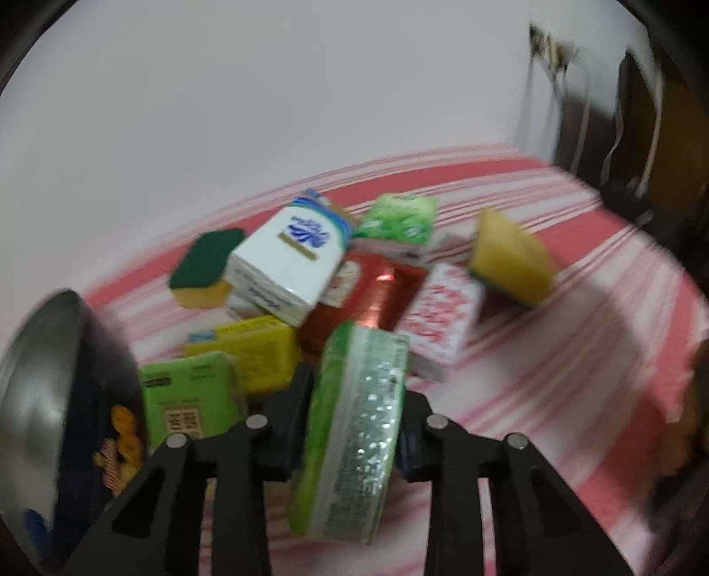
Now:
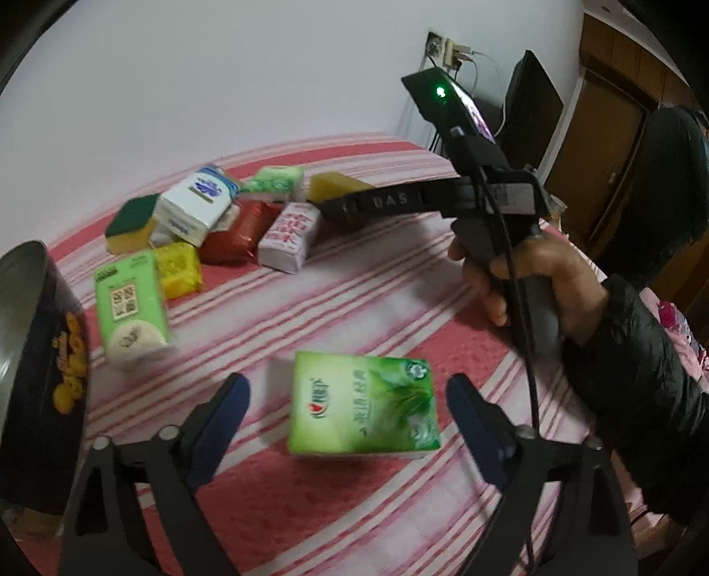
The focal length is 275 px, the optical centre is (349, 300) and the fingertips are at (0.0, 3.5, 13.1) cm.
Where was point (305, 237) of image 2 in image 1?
[463, 332]
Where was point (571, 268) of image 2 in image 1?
out of view
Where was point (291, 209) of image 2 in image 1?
[440, 277]
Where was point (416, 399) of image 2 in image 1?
out of view
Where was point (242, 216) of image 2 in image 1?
[362, 284]
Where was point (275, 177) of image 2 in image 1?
[404, 217]
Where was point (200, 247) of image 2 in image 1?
[299, 328]
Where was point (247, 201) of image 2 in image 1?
[368, 256]
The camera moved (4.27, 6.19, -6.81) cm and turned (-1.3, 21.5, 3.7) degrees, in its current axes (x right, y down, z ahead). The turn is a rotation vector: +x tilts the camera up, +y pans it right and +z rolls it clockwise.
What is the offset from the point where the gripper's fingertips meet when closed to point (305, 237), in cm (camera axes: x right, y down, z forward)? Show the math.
Same point in image 1: (463, 332)
Lens distortion: small
With the camera's turn undone = (463, 332) rotated by (1.3, -21.5, -3.7) degrees = (355, 320)
Parallax in y = 320 − 237 = 83 px
Pixels from centre = 320 − 300 = 20 px
Depth = (focal length × move down − pixels from centre × move ahead) ÷ parallax = (275 × 6.19 − 20 × (-6.81)) ÷ 83 = (1702.25 − (-136.2)) ÷ 83 = 1838.45 ÷ 83 = 22.2 cm
Right of the camera ≈ -3.7 cm
Down from the camera ≈ -5.2 cm
From the fingertips = (right, down, depth) − fingertips = (-3.7, -5.2, 22.2) − (0.0, 3.5, 13.1) = (-3.7, -8.7, 9.1) cm
Would closing now pinch that exact spot? no
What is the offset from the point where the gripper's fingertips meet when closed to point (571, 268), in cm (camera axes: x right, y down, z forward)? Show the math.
Same point in image 1: out of view, so can't triangulate
Estimated depth ≈ 14.0 cm
Right of the camera ≈ 15.1 cm
Down from the camera ≈ -2.2 cm
From the fingertips = (right, down, depth) − fingertips = (15.1, -2.2, 14.0) − (0.0, 3.5, 13.1) = (15.1, -5.7, 0.9) cm
Would closing now pinch that exact spot? no
